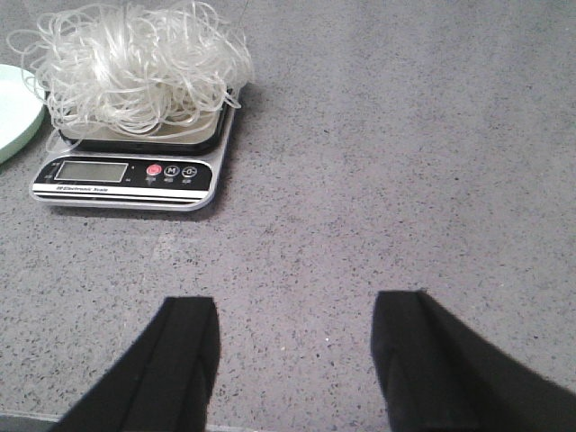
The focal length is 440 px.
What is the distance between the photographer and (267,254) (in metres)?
0.332

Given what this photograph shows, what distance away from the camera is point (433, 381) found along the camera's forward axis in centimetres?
8.0

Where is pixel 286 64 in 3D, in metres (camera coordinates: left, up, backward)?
(-0.002, 0.163, -0.513)

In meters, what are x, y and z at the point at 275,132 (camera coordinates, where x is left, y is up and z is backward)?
(0.009, 0.070, -0.429)

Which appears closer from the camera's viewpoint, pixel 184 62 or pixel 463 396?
pixel 463 396

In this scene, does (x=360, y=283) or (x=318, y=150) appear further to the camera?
(x=318, y=150)

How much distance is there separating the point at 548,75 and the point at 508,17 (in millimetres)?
139

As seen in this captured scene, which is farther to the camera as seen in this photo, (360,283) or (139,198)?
(139,198)

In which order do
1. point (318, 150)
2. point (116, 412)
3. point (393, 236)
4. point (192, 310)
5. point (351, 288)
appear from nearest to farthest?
point (116, 412), point (192, 310), point (351, 288), point (393, 236), point (318, 150)

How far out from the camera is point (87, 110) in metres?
0.379

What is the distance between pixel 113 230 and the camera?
35.0cm

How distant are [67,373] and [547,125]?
455 mm

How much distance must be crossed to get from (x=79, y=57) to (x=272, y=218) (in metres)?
0.201

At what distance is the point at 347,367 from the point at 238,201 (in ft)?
0.526

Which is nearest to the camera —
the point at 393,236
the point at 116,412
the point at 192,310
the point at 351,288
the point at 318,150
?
the point at 116,412

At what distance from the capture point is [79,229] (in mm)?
351

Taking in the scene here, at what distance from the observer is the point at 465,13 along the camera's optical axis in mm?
591

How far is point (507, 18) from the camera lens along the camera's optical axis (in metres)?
0.581

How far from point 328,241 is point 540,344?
15.2cm

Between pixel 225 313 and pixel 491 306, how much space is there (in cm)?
18.0

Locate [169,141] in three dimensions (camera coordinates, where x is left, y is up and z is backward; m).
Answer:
(0.095, 0.053, -0.367)

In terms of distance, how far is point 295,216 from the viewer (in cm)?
35.7

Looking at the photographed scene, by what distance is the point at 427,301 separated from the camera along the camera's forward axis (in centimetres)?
10.2
